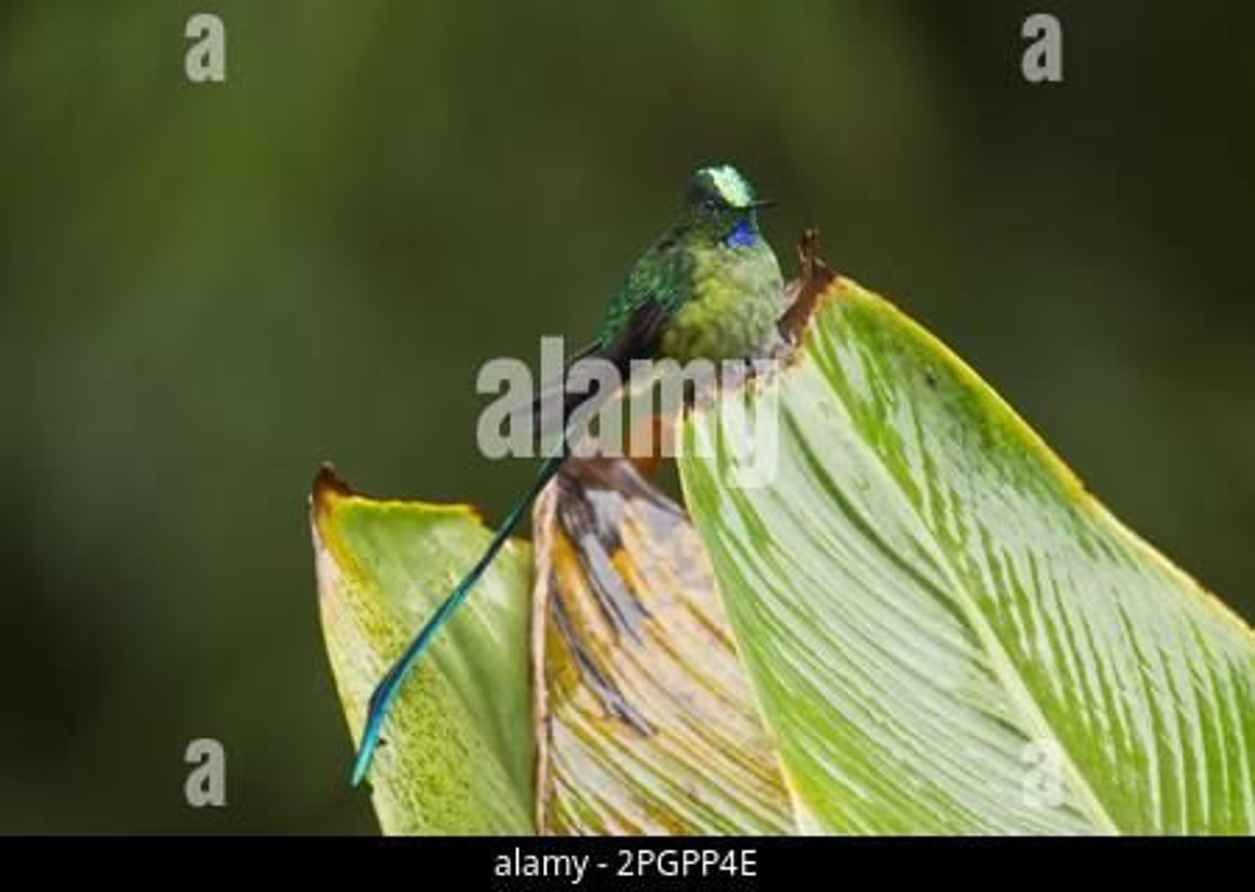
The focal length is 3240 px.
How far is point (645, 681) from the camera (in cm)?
73.7
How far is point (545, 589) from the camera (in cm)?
73.5
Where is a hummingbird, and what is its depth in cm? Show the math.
Pixel: (645, 321)
Edge pixels: (355, 779), (762, 199)
Size in pixels = sqrt((762 - 355)^2 + (779 - 199)^2) = 709 px
Real size: about 16.5 cm
Distance = focal length * real size / size in pixels = 3240 * 16.5 / 709 = 75.4 cm
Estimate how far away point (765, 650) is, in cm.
67.0
